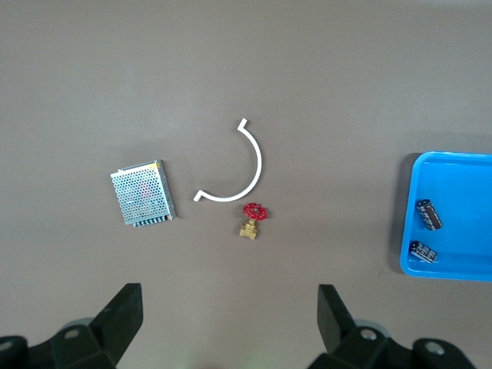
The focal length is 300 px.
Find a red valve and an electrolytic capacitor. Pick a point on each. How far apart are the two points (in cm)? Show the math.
Red valve: at (255, 211), depth ~ 60.9 cm
Electrolytic capacitor: at (424, 207), depth ~ 60.5 cm
Difference across the image ~ 34.6 cm
Depth difference = 60.9 - 60.5 = 0.4 cm
Straight-line distance = sqrt(difference across the image**2 + depth difference**2) = sqrt(34.6**2 + 0.4**2) = 34.6 cm
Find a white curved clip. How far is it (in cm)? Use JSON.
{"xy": [241, 128], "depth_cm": 60.0}
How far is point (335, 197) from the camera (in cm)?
63.6
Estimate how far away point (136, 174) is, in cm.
60.4
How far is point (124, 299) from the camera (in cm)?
13.1
